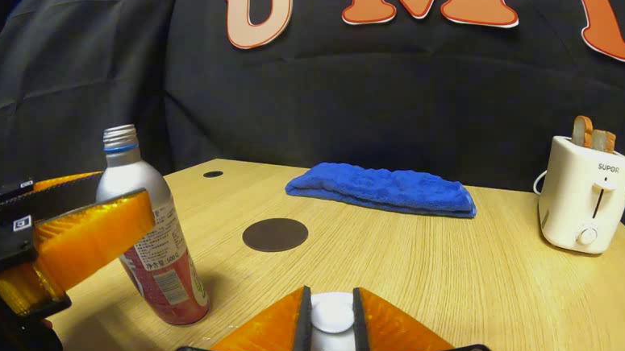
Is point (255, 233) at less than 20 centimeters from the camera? nope
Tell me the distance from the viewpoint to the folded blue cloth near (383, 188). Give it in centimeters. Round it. 45 centimeters
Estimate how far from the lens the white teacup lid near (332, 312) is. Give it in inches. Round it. 5 inches
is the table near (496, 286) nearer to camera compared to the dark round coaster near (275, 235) yep
